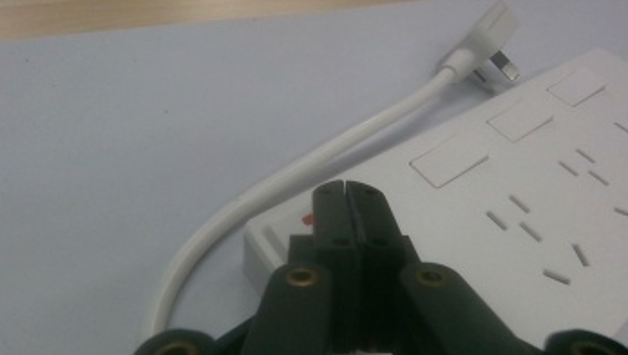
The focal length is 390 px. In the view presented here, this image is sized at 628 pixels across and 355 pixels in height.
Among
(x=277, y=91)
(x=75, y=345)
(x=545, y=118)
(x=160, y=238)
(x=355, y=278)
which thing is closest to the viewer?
(x=355, y=278)

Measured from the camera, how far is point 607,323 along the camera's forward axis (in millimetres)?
111

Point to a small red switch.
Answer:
[308, 218]

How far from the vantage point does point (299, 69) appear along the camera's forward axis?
21.1 centimetres

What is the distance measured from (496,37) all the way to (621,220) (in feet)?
0.34

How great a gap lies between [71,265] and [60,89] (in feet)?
0.31

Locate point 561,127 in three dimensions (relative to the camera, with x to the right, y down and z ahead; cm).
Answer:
(10.2, -2.0, 16.4)

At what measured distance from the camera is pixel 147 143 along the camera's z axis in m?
0.17

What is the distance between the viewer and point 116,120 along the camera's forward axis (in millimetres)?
174

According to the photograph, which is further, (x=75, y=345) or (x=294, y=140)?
(x=294, y=140)

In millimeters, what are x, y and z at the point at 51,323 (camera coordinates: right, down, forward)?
(-82, 45, 118)

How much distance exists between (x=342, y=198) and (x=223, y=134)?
9.5 centimetres

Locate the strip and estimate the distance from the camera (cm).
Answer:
(536, 198), 13.8 cm

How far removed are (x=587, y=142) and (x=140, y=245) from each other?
178 millimetres

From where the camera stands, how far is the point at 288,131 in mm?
181

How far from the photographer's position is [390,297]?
0.08 meters

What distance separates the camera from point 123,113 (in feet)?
0.58

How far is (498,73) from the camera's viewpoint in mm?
218

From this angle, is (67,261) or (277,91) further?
(277,91)
